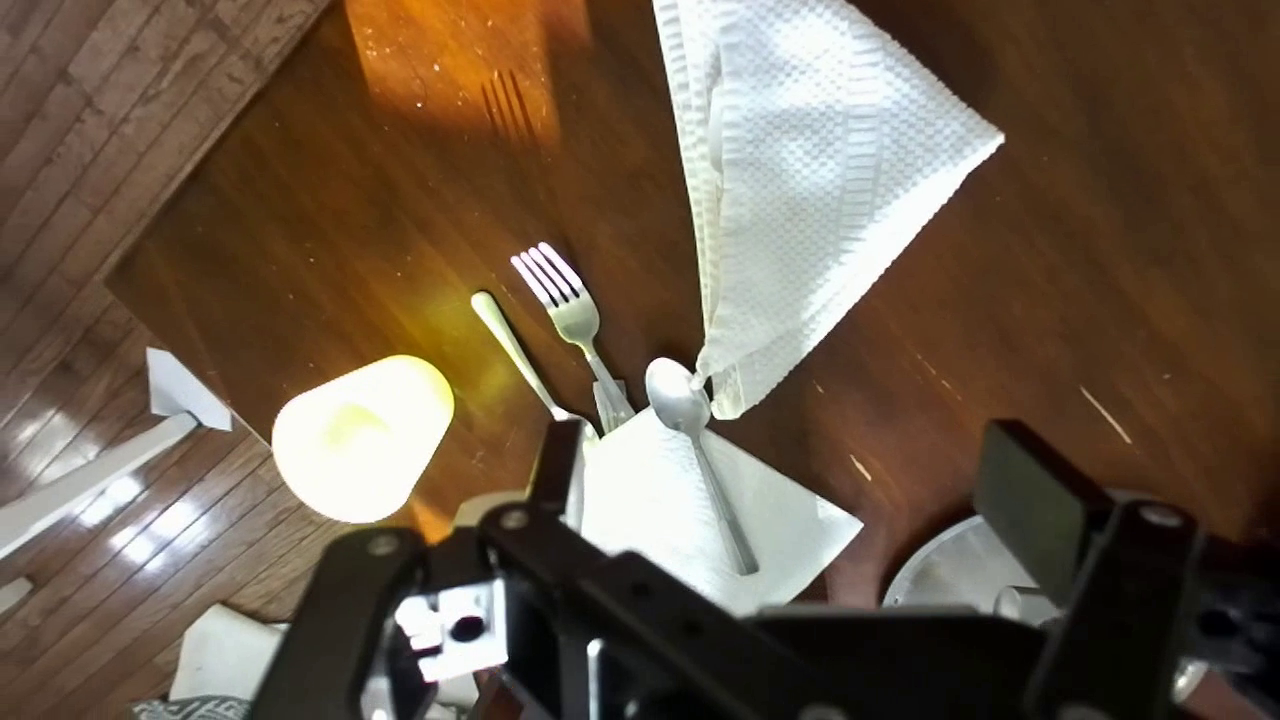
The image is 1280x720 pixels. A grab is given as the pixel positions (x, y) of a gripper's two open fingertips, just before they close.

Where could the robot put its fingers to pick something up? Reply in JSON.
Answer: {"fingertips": [[302, 380], [422, 496]]}

